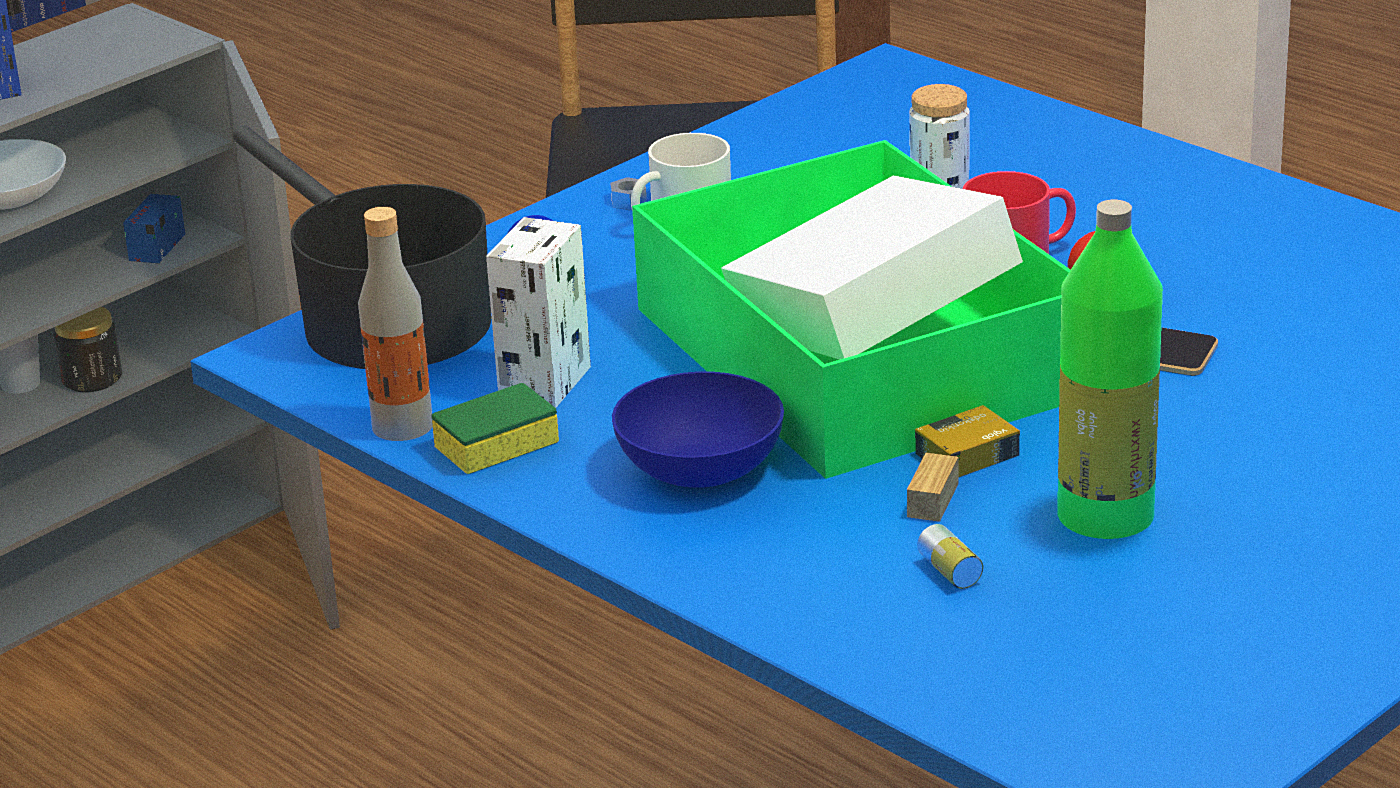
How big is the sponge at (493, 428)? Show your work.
Actual span ~ 11.9 cm
Opposite edges: (437, 448), (554, 407)
Span in pixels = sqrt((554 - 437)**2 + (448 - 407)**2) = 124 px
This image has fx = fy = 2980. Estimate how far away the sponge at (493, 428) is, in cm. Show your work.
Depth = focal length * actual span / span in pixels = 2980 * 11.9 / 124 = 286.0 cm
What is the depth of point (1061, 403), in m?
2.657
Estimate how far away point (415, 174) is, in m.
5.349
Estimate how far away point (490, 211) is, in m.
5.203
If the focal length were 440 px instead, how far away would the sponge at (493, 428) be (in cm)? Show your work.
Depth = focal length * actual span / span in pixels = 440 * 11.9 / 124 = 42.2 cm
